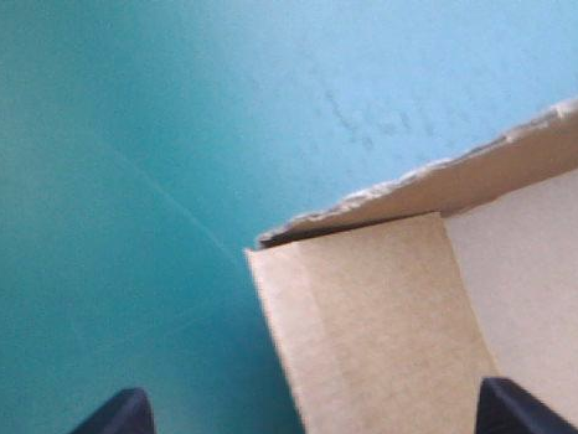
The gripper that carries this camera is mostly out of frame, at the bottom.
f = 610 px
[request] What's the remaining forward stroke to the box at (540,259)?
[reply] Approximately 5.9 inches.
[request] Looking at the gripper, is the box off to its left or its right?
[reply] Right.
